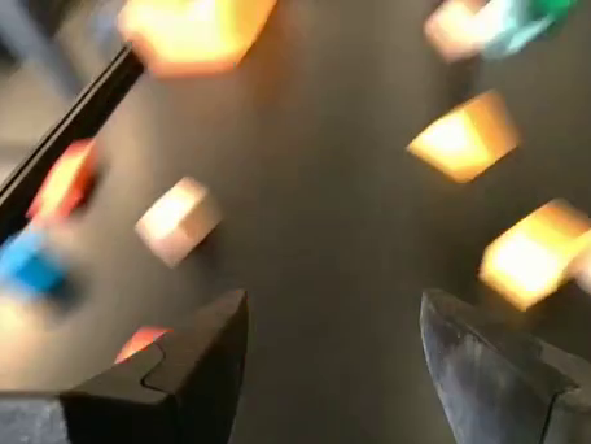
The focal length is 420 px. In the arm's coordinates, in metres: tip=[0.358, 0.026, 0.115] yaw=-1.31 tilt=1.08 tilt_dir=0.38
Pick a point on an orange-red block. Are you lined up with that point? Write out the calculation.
Orange-red block: at (69, 179)
Going straight down, the gripper lands at: (381, 443)
Offset right in the image ≈ -0.238 m
Offset up in the image ≈ 0.218 m
Image right, in the arm's axes = (cos(yaw), sin(yaw)) = (cos(-1.31), sin(-1.31)) = (0.258, -0.966)
Image up, in the arm's axes = (-sin(yaw), cos(yaw)) = (0.966, 0.258)
Move = offset right × image right + offset up × image up = -0.238 × (0.258, -0.966) + 0.218 × (0.966, 0.258) = (0.149, 0.286) m
Goal = tip + move = (0.358, 0.026) + (0.149, 0.286) = (0.507, 0.312) m
Length of the move = √(0.149² + 0.286²) = 0.322 m
Lined up (within 0.02 m)? 0.322 ≥ 0.02, so no
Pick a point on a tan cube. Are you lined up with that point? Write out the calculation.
Tan cube: at (469, 138)
Going straight down, the gripper lands at: (381, 443)
Offset right in the image ≈ 0.085 m
Offset up in the image ≈ 0.182 m
Image right, in the arm's axes = (cos(yaw), sin(yaw)) = (cos(-1.31), sin(-1.31)) = (0.258, -0.966)
Image up, in the arm's axes = (-sin(yaw), cos(yaw)) = (0.966, 0.258)
Move = offset right × image right + offset up × image up = 0.085 × (0.258, -0.966) + 0.182 × (0.966, 0.258) = (0.198, -0.035) m
Goal = tip + move = (0.358, 0.026) + (0.198, -0.035) = (0.556, -0.009) m
Length of the move = √(0.198² + (-0.035)²) = 0.201 m
Lined up (within 0.02 m)? 0.201 ≥ 0.02, so no
